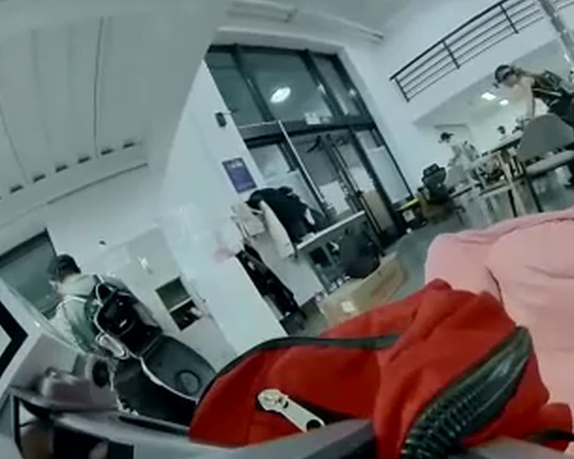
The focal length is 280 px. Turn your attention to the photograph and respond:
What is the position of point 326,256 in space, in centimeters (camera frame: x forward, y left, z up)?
(287.3, -39.0, -27.1)

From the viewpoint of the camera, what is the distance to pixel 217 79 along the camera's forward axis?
4585 millimetres

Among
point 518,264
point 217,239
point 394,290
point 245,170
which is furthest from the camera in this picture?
point 245,170

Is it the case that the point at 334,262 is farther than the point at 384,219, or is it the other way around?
the point at 384,219

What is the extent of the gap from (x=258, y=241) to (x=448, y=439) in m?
3.295

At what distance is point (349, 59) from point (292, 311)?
16.871 ft

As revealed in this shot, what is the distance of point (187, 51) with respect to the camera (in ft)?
6.756

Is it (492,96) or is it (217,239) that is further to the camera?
(492,96)

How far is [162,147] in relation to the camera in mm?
3111

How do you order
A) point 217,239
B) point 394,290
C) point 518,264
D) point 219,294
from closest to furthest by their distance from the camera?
point 518,264
point 394,290
point 219,294
point 217,239

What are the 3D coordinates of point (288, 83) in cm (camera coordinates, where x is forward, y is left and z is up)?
(517.4, 8.2, 264.5)

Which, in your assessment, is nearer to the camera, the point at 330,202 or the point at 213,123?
the point at 213,123

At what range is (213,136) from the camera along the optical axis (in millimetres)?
3768

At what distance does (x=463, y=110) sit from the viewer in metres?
4.902

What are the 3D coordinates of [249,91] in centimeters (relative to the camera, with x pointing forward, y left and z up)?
(478.6, 70.2, 226.4)

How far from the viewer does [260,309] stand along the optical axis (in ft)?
8.859

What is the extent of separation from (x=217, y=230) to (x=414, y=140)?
174.44 inches

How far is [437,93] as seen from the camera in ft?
16.700

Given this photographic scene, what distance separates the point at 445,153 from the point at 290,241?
4.178 meters

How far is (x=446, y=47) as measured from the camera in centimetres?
461.2

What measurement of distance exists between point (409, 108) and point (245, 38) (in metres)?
3.494

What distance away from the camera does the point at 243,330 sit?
2544 millimetres

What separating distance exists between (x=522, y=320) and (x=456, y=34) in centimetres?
634.0
